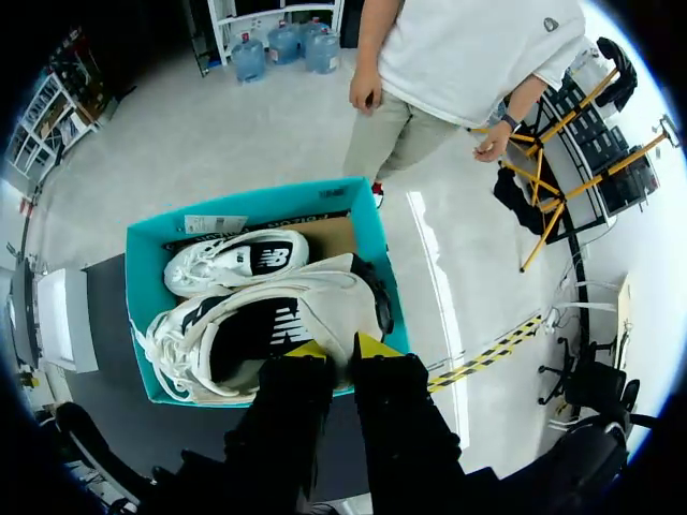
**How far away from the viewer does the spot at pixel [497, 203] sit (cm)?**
About 148.2 cm.

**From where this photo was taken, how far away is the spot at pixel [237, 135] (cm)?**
About 132.5 cm.

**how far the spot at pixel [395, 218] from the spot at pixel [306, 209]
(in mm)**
About 1050 mm.

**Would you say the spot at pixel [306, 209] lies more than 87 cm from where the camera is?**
No.

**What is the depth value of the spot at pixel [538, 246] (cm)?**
About 129.9 cm.

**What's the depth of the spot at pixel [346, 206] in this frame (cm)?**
About 39.9 cm.

